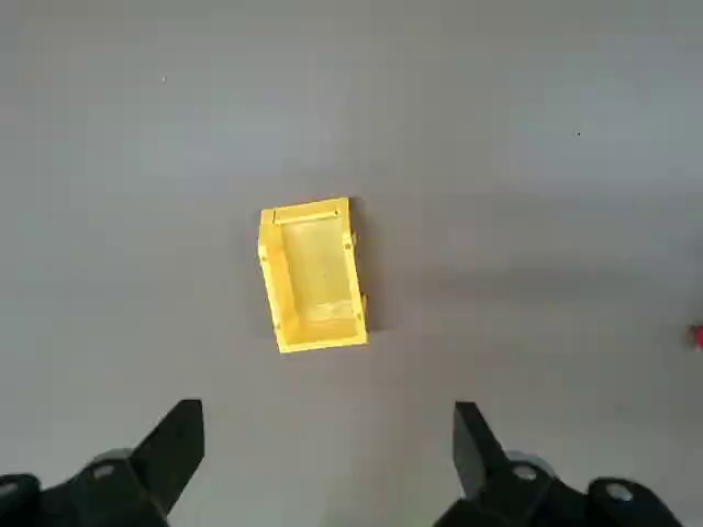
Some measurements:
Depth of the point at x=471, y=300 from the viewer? ~58.9 cm.
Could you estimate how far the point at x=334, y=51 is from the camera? ~52.5 cm.
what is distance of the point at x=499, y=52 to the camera ~51.3 cm.
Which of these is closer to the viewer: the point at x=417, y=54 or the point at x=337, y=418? The point at x=417, y=54.
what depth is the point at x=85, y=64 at ~54.9 cm.
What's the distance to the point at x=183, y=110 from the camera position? ~55.4 cm.
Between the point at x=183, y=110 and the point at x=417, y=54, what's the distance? ~30.8 cm.
